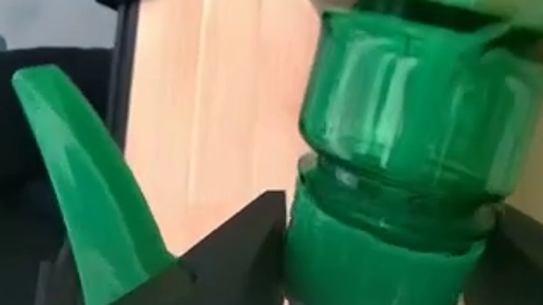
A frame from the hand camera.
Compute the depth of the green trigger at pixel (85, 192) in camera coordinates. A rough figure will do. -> About 10 cm
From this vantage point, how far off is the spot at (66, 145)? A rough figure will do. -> About 10 cm
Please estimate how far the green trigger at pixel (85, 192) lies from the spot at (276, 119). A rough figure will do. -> About 23 cm
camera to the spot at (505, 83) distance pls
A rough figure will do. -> About 7 cm
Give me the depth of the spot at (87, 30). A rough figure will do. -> About 176 cm
